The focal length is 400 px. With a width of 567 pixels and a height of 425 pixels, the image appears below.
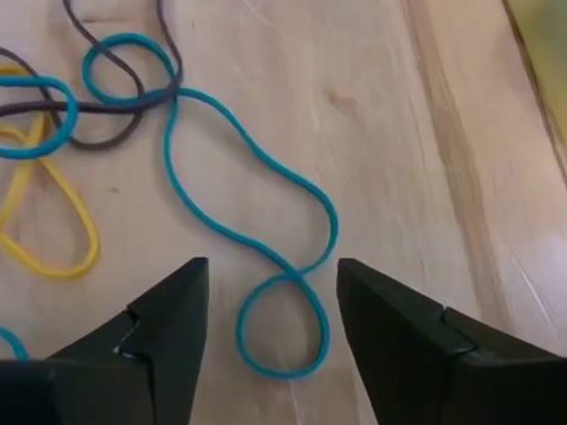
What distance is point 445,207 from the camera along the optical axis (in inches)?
5.41

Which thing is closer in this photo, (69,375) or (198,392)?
(69,375)

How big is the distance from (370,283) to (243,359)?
0.045 meters

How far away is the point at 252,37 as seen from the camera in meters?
0.143

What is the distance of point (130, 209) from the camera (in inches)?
4.66

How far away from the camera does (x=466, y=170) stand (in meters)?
0.143

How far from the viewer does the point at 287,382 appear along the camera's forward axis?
113 mm

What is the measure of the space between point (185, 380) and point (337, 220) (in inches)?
2.79

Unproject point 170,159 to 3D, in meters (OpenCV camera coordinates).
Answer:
(-0.036, -0.017, 0.124)

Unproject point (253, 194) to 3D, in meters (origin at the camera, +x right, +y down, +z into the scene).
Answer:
(-0.010, -0.006, 0.127)

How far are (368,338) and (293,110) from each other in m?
0.080

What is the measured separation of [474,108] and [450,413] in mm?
119

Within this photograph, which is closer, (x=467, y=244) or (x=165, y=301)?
(x=165, y=301)

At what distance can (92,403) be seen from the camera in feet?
0.117

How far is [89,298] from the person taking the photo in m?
0.109

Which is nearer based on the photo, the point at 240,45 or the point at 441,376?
the point at 441,376

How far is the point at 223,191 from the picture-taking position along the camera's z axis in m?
0.125
